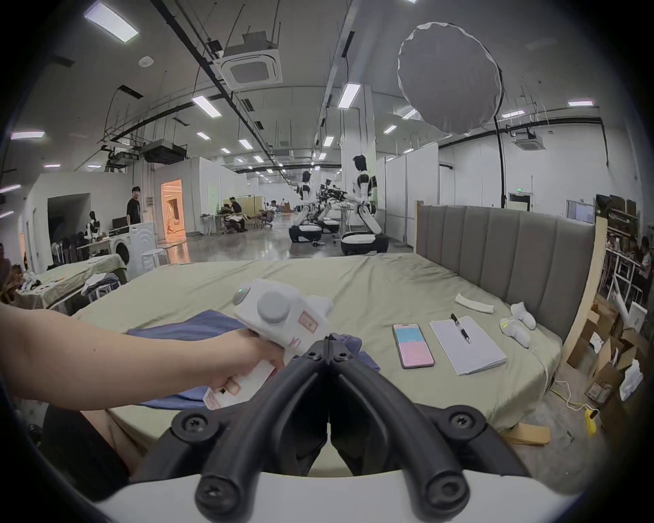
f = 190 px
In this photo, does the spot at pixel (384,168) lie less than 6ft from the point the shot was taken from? No
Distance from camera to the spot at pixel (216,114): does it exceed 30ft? No
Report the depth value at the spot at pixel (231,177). About 24.1ft
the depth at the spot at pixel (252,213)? About 24.3ft
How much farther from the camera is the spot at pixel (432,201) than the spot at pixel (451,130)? About 5.4ft
